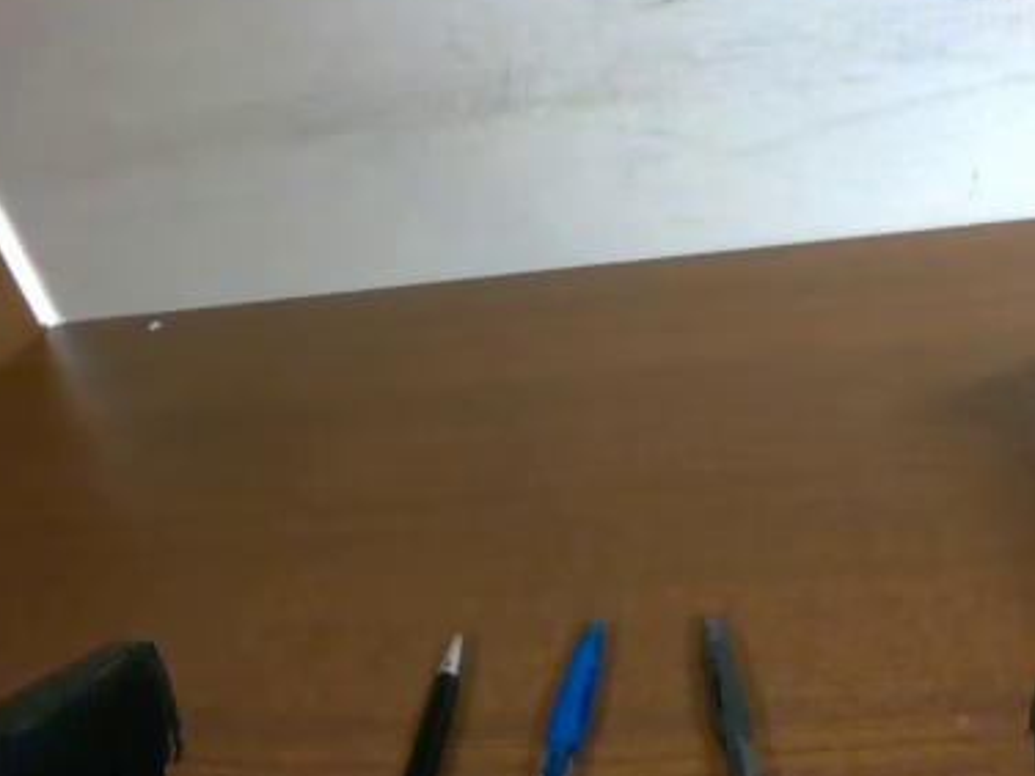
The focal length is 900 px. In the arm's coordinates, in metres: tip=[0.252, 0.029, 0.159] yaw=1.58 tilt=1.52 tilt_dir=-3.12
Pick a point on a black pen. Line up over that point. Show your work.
Black pen: pixel (436, 719)
Going straight down, the gripper lands: below the image
Offset right in the image: about -0.086 m
Offset up in the image: about 0.137 m
Image right, in the arm's axes = (cos(yaw), sin(yaw)) = (cos(1.58), sin(1.58)) = (-0.009, 1.000)
Image up, in the arm's axes = (-sin(yaw), cos(yaw)) = (-1.000, -0.009)
Move = offset right * image right + offset up * image up = -0.086 * (-0.009, 1.000) + 0.137 * (-1.000, -0.009) = (-0.136, -0.087) m
New position = tip + move = (0.252, 0.029) + (-0.136, -0.087) = (0.116, -0.058) m
Distance to move = sqrt((-0.136)^2 + (-0.087)^2) = 0.161 m
Lined up to begin with (within 0.02 m)? 0.161 >= 0.02, so no
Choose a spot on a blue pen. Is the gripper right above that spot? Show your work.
Blue pen: pixel (571, 719)
Going straight down, the gripper lands: below the image
Offset right in the image: about -0.039 m
Offset up in the image: about 0.127 m
Image right, in the arm's axes = (cos(yaw), sin(yaw)) = (cos(1.58), sin(1.58)) = (-0.009, 1.000)
Image up, in the arm's axes = (-sin(yaw), cos(yaw)) = (-1.000, -0.009)
Move = offset right * image right + offset up * image up = -0.039 * (-0.009, 1.000) + 0.127 * (-1.000, -0.009) = (-0.127, -0.040) m
New position = tip + move = (0.252, 0.029) + (-0.127, -0.040) = (0.125, -0.011) m
Distance to move = sqrt((-0.127)^2 + (-0.040)^2) = 0.133 m
Lined up (within 0.02 m)? 0.133 >= 0.02, so no
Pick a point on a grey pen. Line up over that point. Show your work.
Grey pen: pixel (730, 711)
Going straight down, the gripper lands: below the image
Offset right in the image: about 0.012 m
Offset up in the image: about 0.126 m
Image right, in the arm's axes = (cos(yaw), sin(yaw)) = (cos(1.58), sin(1.58)) = (-0.009, 1.000)
Image up, in the arm's axes = (-sin(yaw), cos(yaw)) = (-1.000, -0.009)
Move = offset right * image right + offset up * image up = 0.012 * (-0.009, 1.000) + 0.126 * (-1.000, -0.009) = (-0.126, 0.011) m
New position = tip + move = (0.252, 0.029) + (-0.126, 0.011) = (0.126, 0.040) m
Distance to move = sqrt((-0.126)^2 + 0.011^2) = 0.126 m
Lined up to begin with (within 0.02 m)? 0.126 >= 0.02, so no
